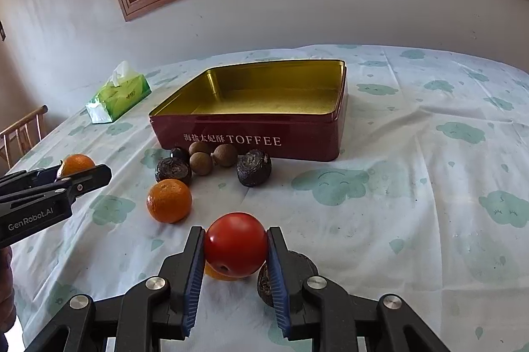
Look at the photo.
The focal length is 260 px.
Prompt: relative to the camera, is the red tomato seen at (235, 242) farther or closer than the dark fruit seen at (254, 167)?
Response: closer

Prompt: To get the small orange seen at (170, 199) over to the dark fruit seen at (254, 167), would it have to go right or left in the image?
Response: right

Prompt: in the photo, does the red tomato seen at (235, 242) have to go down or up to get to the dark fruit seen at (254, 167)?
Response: up

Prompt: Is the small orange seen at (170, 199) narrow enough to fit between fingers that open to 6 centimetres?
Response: Yes

